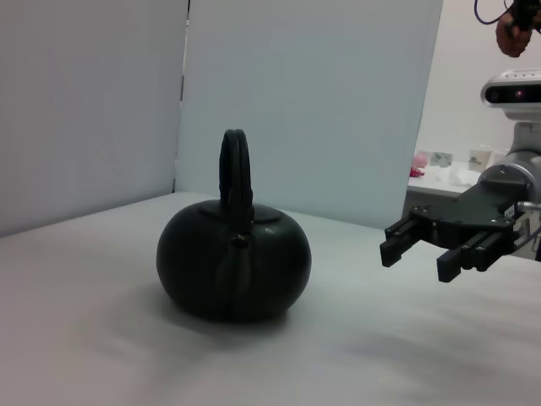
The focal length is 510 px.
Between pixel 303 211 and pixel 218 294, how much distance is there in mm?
476

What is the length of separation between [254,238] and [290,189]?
18.20 inches

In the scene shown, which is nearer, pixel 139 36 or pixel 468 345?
pixel 468 345

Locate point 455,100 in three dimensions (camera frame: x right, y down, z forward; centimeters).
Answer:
(73.3, -40.4, 200.1)

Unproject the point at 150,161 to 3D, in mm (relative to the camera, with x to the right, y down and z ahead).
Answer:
(-182, -70, 820)

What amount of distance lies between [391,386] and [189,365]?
0.140 m

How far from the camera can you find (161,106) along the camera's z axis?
0.816 metres

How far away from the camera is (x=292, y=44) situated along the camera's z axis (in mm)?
798

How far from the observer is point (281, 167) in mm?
849

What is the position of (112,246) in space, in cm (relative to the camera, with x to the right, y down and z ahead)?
(-17.2, 4.7, 58.2)

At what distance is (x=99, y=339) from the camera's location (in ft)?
1.232

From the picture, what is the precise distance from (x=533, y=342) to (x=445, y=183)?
129.0cm

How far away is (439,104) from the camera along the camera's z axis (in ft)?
6.643

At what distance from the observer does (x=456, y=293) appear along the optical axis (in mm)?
558

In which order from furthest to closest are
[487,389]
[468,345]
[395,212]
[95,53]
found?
[395,212] > [95,53] > [468,345] > [487,389]

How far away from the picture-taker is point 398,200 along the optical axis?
80.1 centimetres

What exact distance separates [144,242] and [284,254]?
0.833 feet

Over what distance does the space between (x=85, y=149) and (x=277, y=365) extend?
1.414 feet

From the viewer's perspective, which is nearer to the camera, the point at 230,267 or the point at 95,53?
the point at 230,267

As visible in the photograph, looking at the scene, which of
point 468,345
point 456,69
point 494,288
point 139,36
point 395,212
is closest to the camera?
point 468,345

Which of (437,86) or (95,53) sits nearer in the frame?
(95,53)

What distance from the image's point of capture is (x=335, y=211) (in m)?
0.837

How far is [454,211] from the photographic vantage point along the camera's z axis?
41.1 centimetres
